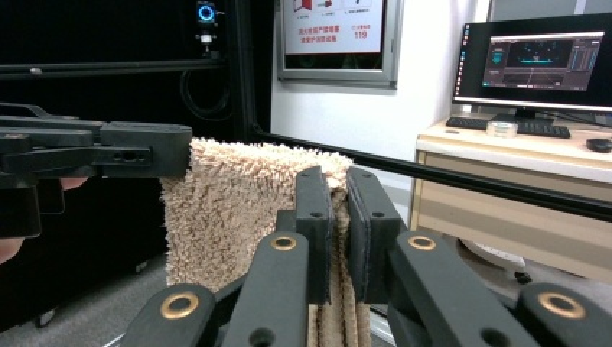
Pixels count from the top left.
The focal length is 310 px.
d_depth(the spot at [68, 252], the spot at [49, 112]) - 27 cm
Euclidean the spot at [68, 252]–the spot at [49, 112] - 62 cm
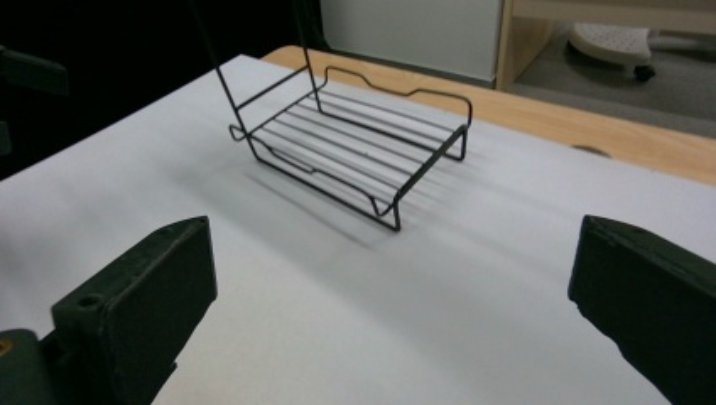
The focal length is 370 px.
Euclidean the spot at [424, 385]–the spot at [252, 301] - 14 cm
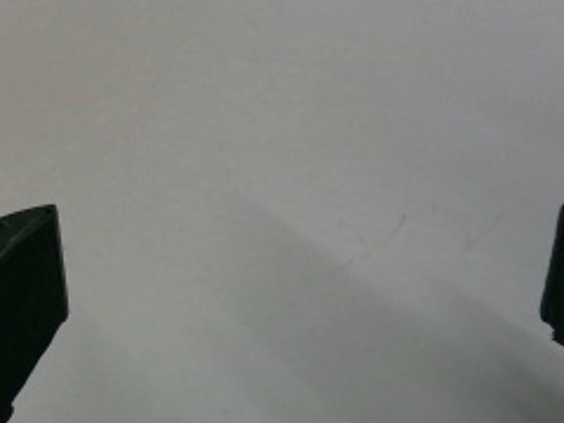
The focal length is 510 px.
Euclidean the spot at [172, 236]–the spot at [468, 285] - 9 cm
